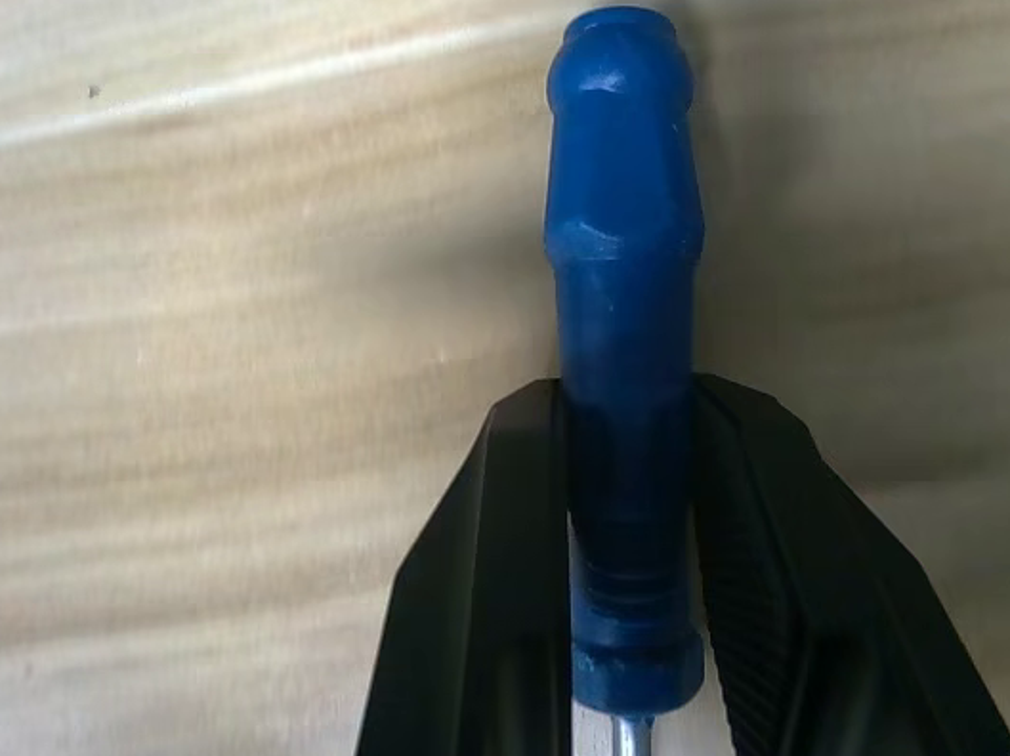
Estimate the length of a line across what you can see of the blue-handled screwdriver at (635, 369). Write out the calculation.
True span: about 1.5 cm
Opposite edges: (560, 369), (690, 369)
Apparent span = 690 - 560 = 130 px
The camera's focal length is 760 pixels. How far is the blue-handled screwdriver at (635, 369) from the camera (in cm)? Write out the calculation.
Depth = focal length * true span / apparent span = 760 * 1.5 / 130 = 8.8 cm
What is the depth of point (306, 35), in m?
0.110
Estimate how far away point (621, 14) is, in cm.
9.0
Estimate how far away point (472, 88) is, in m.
0.107
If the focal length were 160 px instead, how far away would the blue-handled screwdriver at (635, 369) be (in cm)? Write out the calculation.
Depth = focal length * true span / apparent span = 160 * 1.5 / 130 = 1.8 cm
